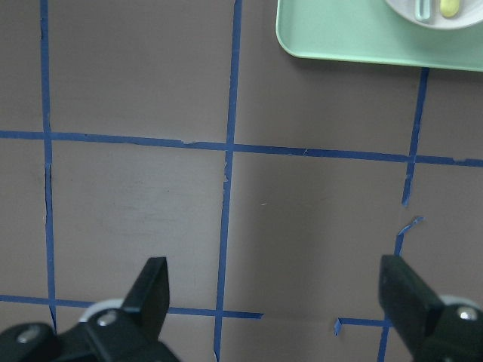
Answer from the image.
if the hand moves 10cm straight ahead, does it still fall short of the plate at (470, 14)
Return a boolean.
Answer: True
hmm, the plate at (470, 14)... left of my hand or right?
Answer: right
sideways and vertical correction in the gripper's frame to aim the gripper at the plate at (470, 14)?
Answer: 24.7cm right, 17.8cm up
